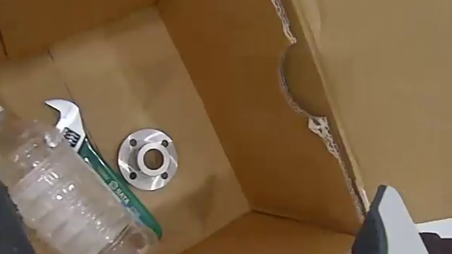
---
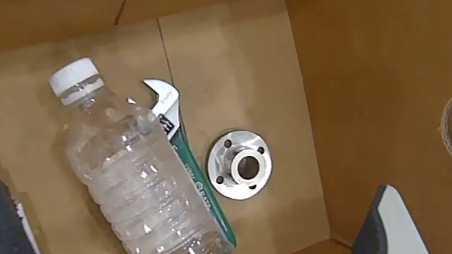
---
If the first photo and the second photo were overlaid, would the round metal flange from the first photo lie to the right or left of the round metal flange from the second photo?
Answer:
Left.
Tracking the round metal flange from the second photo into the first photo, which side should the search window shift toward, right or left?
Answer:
Left.
